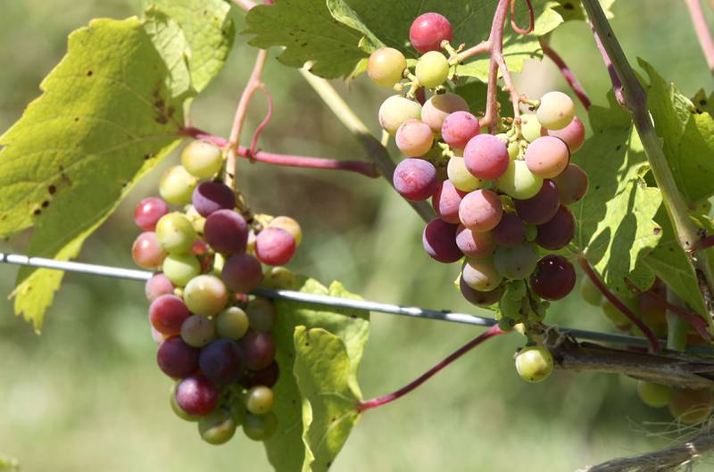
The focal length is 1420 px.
The purple grape at [212, 198] vs the grape bunch at [487, 184]: is the first one nearer the camera? Yes or no?
No
Say the depth of the pink grape at [486, 157].
45.8 centimeters
Depth reading at the dark purple grape at [552, 277]?
50.3 centimeters
The point at [108, 63] or the ripening grape at [519, 181], which one's closer?
The ripening grape at [519, 181]
